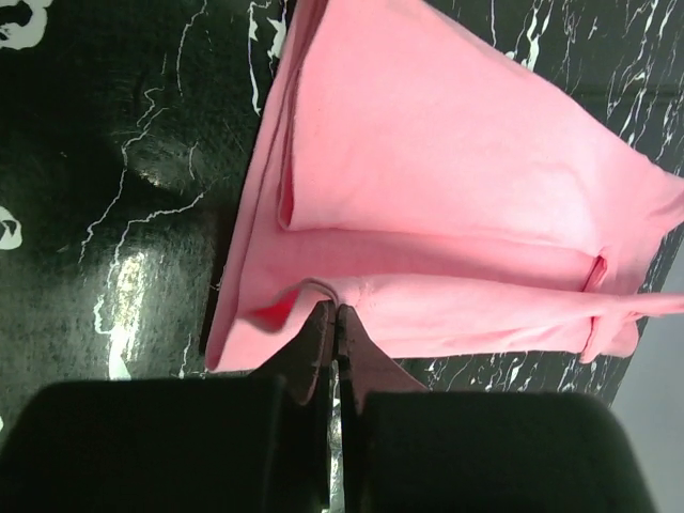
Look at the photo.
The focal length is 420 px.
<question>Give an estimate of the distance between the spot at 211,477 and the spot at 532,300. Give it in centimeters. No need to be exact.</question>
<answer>39cm</answer>
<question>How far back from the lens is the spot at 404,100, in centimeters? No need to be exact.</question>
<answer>23cm</answer>
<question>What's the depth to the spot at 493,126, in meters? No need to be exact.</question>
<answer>0.28m</answer>
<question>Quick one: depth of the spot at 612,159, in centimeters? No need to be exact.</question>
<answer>40cm</answer>
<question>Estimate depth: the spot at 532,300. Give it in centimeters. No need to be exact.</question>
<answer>37cm</answer>
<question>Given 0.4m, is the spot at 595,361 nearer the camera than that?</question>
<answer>no</answer>
